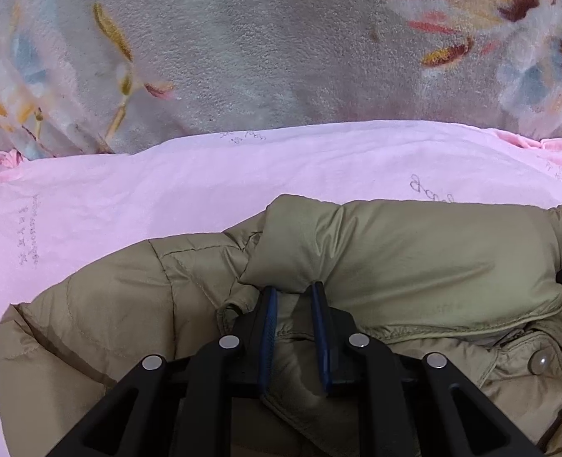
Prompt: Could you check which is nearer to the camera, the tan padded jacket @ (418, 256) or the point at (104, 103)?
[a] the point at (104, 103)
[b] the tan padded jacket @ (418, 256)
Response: b

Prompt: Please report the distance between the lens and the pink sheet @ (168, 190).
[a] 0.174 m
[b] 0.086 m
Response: a

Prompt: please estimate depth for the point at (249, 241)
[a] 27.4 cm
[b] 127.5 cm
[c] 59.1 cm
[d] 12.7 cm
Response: d

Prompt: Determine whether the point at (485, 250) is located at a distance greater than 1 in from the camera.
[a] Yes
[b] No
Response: a

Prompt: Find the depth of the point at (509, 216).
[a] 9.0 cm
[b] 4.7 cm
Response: a

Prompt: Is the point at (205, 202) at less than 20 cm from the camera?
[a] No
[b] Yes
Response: b

